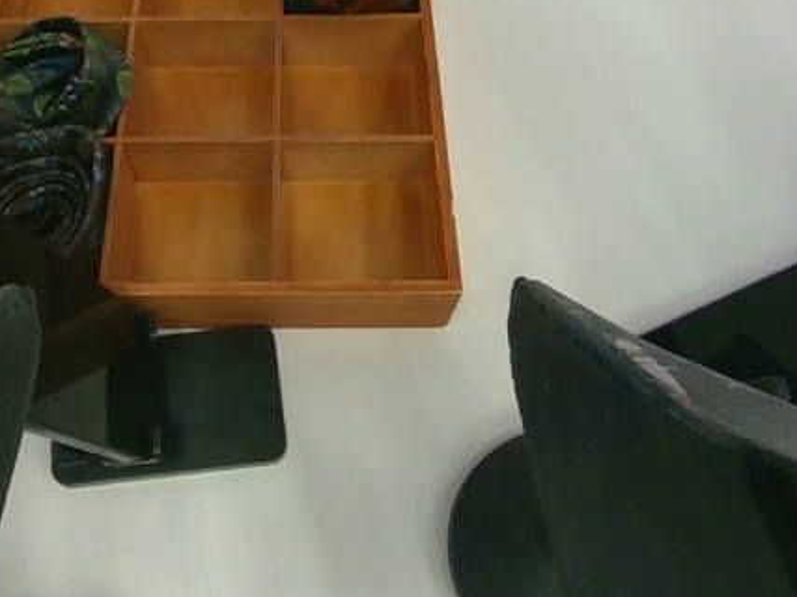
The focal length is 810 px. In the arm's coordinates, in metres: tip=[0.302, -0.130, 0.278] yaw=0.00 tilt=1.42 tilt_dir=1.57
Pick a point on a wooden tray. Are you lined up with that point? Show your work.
Wooden tray: pixel (226, 217)
Spot straight below the gripper: (289, 534)
Gap right in the picture ≈ -0.032 m
Gap up in the picture ≈ 0.166 m
Picture right, in the arm's axes = (cos(yaw), sin(yaw)) = (cos(0.00), sin(0.00)) = (1.000, 0.000)
Picture up, in the arm's axes = (-sin(yaw), cos(yaw)) = (0.000, 1.000)
Move = gap right × picture right + gap up × picture up = -0.032 × (1.000, 0.000) + 0.166 × (0.000, 1.000) = (-0.032, 0.166) m
Goal = tip + move = (0.302, -0.130) + (-0.032, 0.166) = (0.270, 0.036) m
Length of the move = √((-0.032)² + 0.166²) = 0.169 m
Lined up (within 0.02 m)? 0.169 ≥ 0.02, so no
